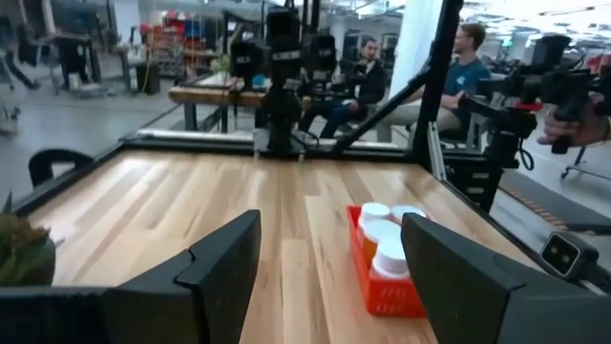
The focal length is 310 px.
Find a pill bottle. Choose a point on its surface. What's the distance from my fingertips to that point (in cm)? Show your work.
Where the fingertips would meet: at (336, 229), depth: about 11.0 cm
Pill bottle: at (389, 263), depth: about 31.0 cm
Forward = object depth - fingertip depth = 31.0 - 11.0 = 20.0 cm
Right of the fingertips: about 7.1 cm
Down from the fingertips: about 6.9 cm
Straight-line distance = sqrt(forward^2 + right^2 + down^2) = sqrt(20.0^2 + 7.1^2 + 6.9^2) = 22.3 cm
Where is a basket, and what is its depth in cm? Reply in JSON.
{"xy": [391, 296], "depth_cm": 31.1}
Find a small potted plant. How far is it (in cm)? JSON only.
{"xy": [29, 247], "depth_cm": 25.7}
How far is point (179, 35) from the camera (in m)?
4.608
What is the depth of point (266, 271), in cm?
37.3
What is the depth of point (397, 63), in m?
3.500
